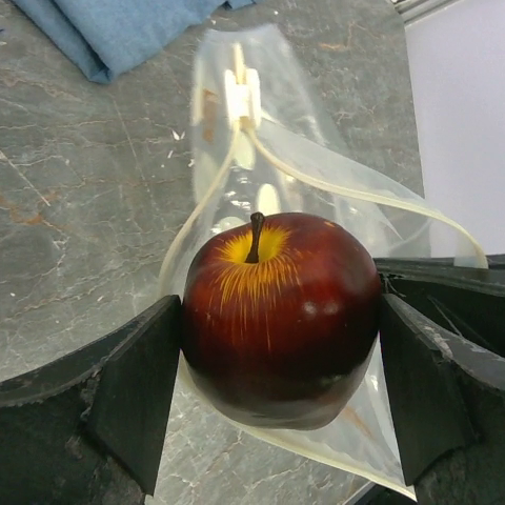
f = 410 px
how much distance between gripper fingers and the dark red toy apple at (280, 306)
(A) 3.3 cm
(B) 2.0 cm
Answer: (A)
